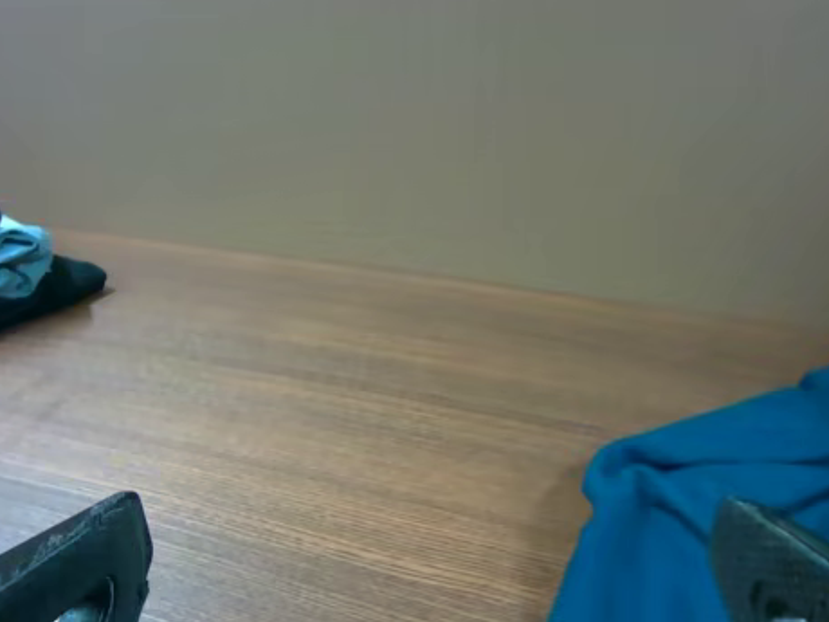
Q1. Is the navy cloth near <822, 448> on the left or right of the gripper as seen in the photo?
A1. Right

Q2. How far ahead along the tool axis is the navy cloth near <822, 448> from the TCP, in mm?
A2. 230 mm

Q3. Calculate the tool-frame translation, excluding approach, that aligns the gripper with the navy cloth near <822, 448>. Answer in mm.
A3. Right 241 mm / down 163 mm

